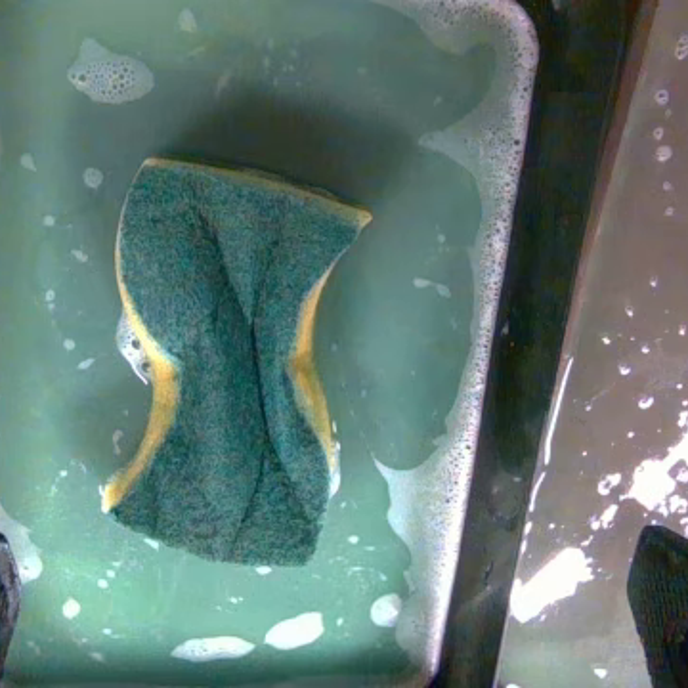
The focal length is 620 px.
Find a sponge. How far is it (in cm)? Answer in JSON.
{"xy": [228, 364], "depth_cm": 18.4}
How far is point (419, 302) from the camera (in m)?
0.209
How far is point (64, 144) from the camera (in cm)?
18.4
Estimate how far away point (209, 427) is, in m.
0.186
